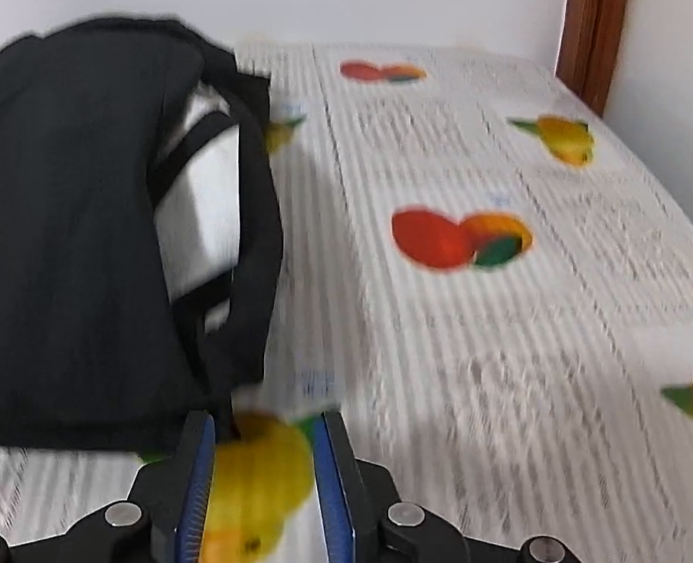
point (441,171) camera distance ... 30.0 cm.
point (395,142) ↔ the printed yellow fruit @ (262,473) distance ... 24.1 cm.
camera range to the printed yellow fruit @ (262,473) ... 16.3 cm.
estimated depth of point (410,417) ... 18.2 cm.
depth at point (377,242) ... 25.1 cm.
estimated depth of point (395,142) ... 32.2 cm.
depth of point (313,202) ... 27.3 cm.
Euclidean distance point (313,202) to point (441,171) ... 9.1 cm.
